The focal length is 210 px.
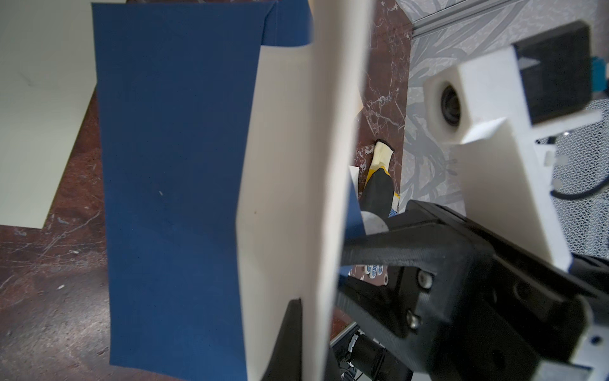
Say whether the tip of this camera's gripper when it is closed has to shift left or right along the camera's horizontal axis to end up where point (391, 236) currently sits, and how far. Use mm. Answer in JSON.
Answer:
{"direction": "right", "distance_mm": 44}

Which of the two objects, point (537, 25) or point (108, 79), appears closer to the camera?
point (108, 79)

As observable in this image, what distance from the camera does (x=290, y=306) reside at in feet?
0.288

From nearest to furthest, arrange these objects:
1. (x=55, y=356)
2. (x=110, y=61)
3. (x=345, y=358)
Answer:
(x=110, y=61), (x=55, y=356), (x=345, y=358)

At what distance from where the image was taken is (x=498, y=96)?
0.267 feet

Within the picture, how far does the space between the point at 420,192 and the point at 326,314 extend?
0.700 metres

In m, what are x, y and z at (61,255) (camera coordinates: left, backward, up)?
(0.188, -0.165, -0.048)

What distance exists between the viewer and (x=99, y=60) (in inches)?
5.92

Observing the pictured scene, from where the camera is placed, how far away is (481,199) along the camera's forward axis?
0.108m

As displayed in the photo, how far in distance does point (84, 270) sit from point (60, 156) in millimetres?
87

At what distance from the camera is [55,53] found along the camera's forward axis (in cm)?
15.3

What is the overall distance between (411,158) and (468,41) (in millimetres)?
318

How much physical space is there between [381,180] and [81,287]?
18.61 inches

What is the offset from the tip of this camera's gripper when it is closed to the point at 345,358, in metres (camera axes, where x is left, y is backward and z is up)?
(-0.094, -0.371, -0.296)

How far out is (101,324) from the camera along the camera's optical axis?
186 millimetres

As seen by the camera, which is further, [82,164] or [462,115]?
[82,164]

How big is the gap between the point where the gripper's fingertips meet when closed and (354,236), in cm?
4.2

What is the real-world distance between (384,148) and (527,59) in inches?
16.95

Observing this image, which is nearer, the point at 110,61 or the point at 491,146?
the point at 491,146

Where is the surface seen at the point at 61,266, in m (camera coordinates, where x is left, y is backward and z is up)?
(0.189, -0.166, -0.056)

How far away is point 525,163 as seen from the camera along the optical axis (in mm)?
81

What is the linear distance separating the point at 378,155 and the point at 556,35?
1.375 ft

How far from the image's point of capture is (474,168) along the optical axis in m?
0.105

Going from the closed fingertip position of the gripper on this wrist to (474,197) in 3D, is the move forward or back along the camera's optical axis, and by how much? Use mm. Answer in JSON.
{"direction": "forward", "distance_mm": 19}

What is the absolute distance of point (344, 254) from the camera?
108 millimetres

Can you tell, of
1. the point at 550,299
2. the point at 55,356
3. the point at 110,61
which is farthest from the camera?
the point at 55,356

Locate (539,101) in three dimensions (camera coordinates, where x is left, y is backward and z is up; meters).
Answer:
(-0.089, -0.080, 0.031)
